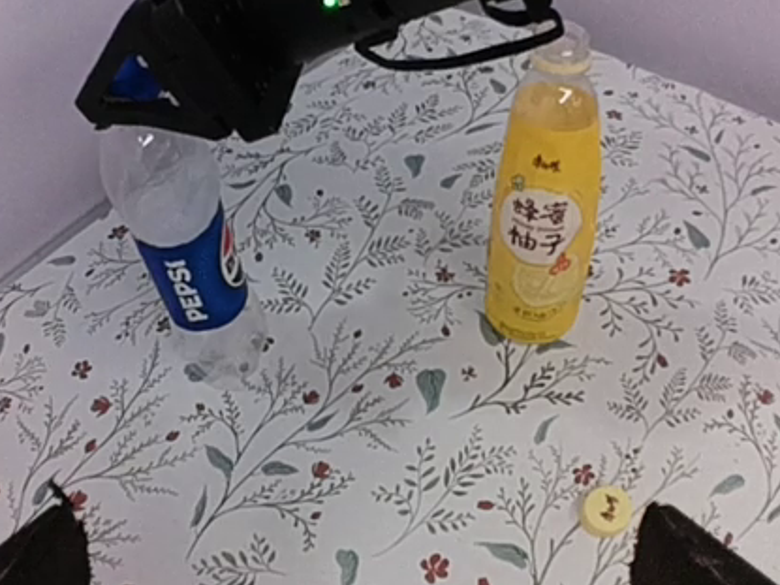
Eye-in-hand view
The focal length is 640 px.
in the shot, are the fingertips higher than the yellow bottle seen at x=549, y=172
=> No.
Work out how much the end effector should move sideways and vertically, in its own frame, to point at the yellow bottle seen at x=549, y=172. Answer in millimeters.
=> 98 millimeters to the right and 26 millimeters down.
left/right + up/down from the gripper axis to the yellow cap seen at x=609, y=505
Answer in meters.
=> 0.143 meters to the right and 0.197 meters down.
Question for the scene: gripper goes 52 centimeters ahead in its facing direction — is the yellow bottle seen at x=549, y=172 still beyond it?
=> No.
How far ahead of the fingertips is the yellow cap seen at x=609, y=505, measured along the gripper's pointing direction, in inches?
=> 6.4 inches.
